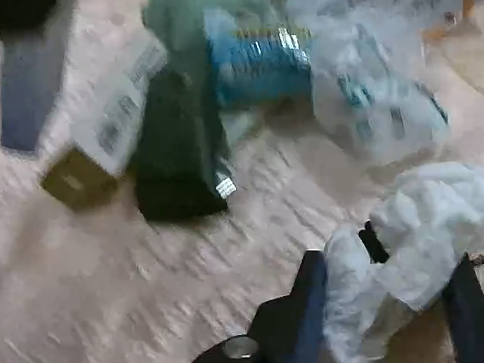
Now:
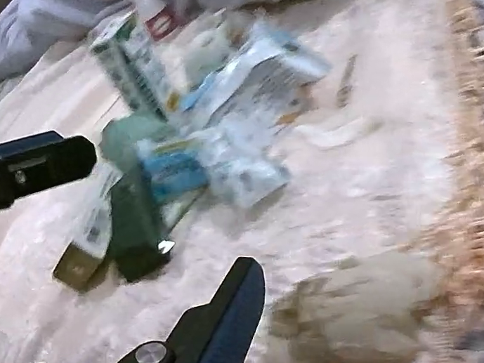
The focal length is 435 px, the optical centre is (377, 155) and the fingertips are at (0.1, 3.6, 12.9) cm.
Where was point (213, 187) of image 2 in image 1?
[321, 108]
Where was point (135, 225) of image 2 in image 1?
[181, 139]
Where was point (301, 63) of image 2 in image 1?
out of view
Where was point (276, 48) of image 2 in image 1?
out of view
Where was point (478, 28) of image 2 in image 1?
out of view
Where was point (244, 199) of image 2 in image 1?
[386, 147]
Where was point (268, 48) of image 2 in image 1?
out of view
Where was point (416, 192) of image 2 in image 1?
out of view
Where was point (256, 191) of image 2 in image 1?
[407, 139]
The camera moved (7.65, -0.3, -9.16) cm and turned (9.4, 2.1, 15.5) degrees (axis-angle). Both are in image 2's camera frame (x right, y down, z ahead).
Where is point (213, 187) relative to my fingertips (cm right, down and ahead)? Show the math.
Match in image 1: (321, 108)
Lens distortion: too large to triangulate
Depth ≈ 26.5 cm
Right of the camera ≈ -10.5 cm
Down from the camera ≈ 2.1 cm
From the fingertips = (right, down, depth) - fingertips = (-10.5, 2.1, 26.5) - (0.1, 3.6, 12.9) = (-10.6, -1.5, 13.6) cm
Is that point where the fingertips would close? no
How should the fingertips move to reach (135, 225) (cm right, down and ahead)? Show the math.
Match in image 1: (181, 139)
Lens distortion: too large to triangulate
Depth ≈ 24.6 cm
Right of the camera ≈ -15.5 cm
Down from the camera ≈ 4.5 cm
From the fingertips = (right, down, depth) - fingertips = (-15.5, 4.5, 24.6) - (0.1, 3.6, 12.9) = (-15.6, 0.9, 11.7) cm
Is that point where the fingertips would close? no
